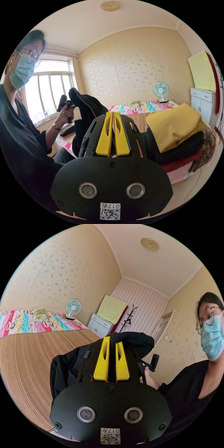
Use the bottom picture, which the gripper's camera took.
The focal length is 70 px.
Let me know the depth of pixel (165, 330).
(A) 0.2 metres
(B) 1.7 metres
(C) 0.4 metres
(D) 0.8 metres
(B) 1.7 metres
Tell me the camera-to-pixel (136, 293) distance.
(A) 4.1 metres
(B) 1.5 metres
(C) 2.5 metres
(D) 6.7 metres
(C) 2.5 metres
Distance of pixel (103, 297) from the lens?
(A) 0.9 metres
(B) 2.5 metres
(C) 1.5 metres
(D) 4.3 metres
(B) 2.5 metres
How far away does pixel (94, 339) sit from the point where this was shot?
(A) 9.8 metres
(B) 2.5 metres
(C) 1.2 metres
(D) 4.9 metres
(C) 1.2 metres
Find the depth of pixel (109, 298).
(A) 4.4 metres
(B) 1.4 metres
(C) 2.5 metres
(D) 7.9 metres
(C) 2.5 metres
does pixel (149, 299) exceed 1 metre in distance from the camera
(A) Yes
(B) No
(A) Yes
